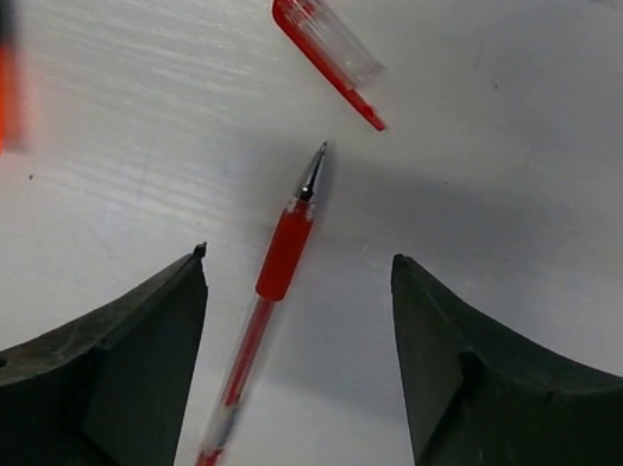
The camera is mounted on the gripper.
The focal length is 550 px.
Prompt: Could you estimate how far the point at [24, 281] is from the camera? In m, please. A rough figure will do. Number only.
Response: 0.19

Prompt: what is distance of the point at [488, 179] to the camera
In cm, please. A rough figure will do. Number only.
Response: 17

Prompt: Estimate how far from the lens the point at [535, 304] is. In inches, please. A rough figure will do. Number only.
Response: 7

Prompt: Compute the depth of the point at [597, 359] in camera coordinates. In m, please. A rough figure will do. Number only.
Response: 0.19

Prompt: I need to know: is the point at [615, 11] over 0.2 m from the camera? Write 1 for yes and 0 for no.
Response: 0

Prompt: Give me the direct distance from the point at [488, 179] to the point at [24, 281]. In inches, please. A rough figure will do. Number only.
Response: 6

